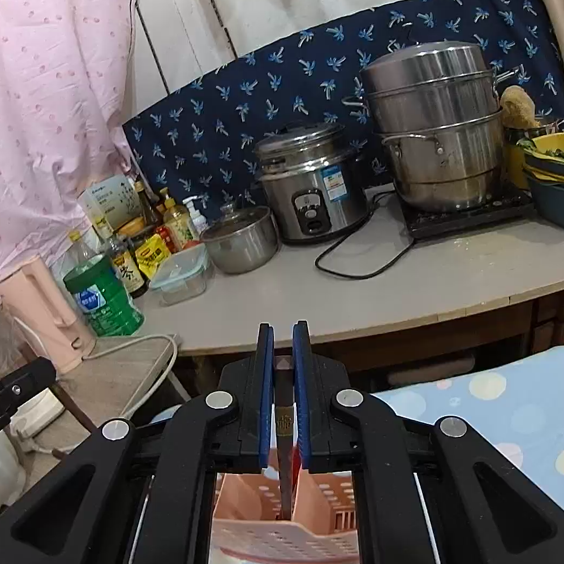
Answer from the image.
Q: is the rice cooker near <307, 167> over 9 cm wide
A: Yes
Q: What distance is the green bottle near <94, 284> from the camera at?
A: Somewhere near 62.7 cm.
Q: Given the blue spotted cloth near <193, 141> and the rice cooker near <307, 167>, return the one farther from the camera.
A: The blue spotted cloth is more distant.
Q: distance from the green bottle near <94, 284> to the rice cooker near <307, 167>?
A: 52.3 cm
